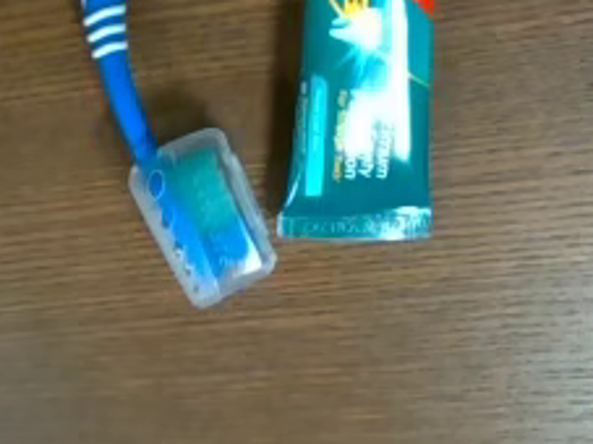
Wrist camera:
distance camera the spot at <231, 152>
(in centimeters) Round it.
~19 centimeters
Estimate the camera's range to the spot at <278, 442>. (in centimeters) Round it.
~22 centimeters
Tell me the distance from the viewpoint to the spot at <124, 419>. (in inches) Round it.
~9 inches
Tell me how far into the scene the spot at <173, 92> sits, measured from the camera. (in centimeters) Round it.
~19 centimeters
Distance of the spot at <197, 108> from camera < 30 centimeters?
yes
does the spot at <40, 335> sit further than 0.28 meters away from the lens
no
